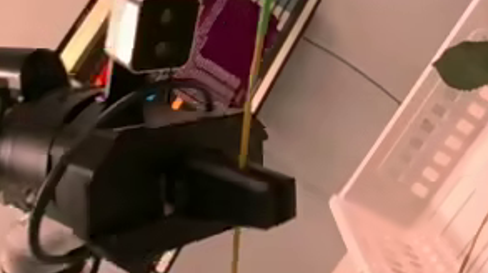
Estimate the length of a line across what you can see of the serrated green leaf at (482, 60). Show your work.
True size: about 4.6 cm
Edges: (481, 85), (483, 42)
Apparent size = sqrt((483 - 481)^2 + (85 - 42)^2) = 43 px
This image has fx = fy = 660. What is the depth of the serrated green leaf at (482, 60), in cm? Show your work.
Depth = focal length * true size / apparent size = 660 * 4.6 / 43 = 70.6 cm
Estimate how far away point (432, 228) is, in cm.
82.4
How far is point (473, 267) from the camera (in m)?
0.70
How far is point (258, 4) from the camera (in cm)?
214.0
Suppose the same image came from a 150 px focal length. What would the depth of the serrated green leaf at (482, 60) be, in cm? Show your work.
Depth = focal length * true size / apparent size = 150 * 4.6 / 43 = 16.0 cm
